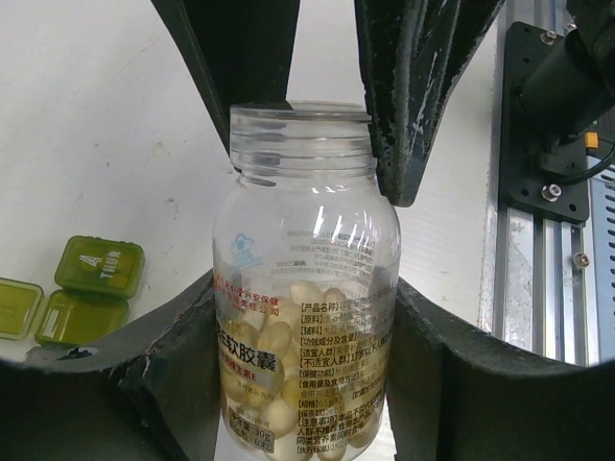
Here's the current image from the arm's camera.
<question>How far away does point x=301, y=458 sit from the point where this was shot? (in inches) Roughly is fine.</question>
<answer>about 4in</answer>
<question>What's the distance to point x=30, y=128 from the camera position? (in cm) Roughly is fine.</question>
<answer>about 26cm</answer>
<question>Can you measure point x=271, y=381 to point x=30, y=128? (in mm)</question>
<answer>about 258mm</answer>
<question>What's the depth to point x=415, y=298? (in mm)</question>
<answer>about 109mm</answer>
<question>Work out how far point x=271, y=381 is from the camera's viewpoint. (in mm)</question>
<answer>about 98mm</answer>
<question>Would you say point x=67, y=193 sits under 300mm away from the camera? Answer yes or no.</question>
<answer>yes</answer>
